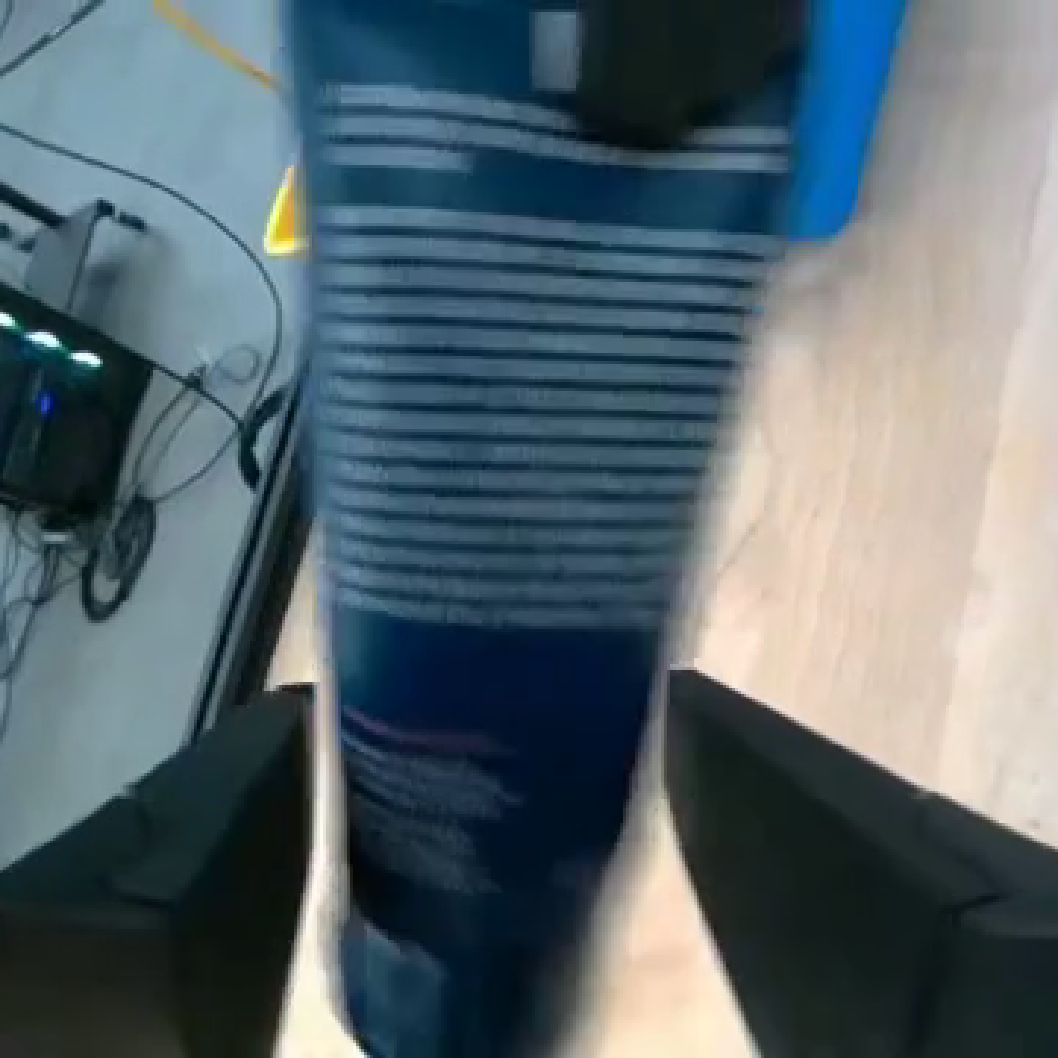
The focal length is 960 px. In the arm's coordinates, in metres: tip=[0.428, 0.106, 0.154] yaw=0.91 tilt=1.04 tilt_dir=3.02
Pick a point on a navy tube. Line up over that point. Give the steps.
Navy tube: at (521, 559)
Going straight down, the gripper lands at: (908, 865)
Error right in the picture ≈ 0.024 m, ignoring height (the point only appears left of the landing spot because of the viewpoint)
Error up in the picture ≈ 0.001 m
Picture right, in the arm's axes = (cos(yaw), sin(yaw)) = (cos(0.91), sin(0.91)) = (0.614, 0.790)
Picture up, in the arm's axes = (-sin(yaw), cos(yaw)) = (-0.790, 0.614)
Move = error right * picture right + error up * picture up = 0.024 * (0.614, 0.790) + 0.001 * (-0.790, 0.614) = (0.014, 0.020) m
Target = tip + move = (0.428, 0.106) + (0.014, 0.020) = (0.442, 0.126) m
Length of the move = sqrt(0.014^2 + 0.020^2) = 0.024 m
Already lined up (within 0.02 m)? 0.024 >= 0.02, so no
